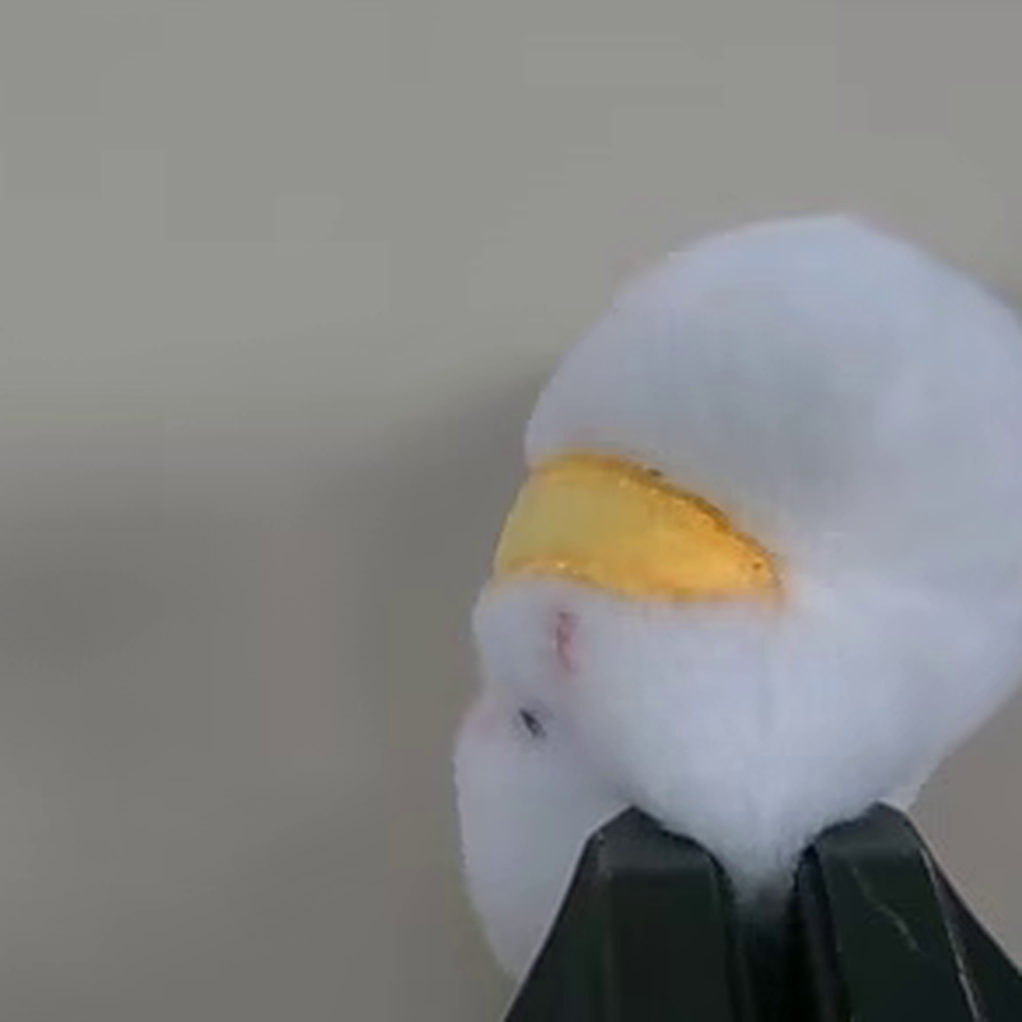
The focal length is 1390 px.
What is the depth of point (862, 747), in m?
0.085
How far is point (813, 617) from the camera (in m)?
0.086
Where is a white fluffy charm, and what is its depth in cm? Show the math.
Location: (806, 505)
Endpoints: (634, 283), (829, 822)
Size in pixels = sqrt((829 - 634)^2 + (822 - 283)^2) = 573 px
Physical size: about 3.8 cm
Depth = focal length * physical size / size in pixels = 1390 * 3.8 / 573 = 9.2 cm
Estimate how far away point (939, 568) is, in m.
0.088
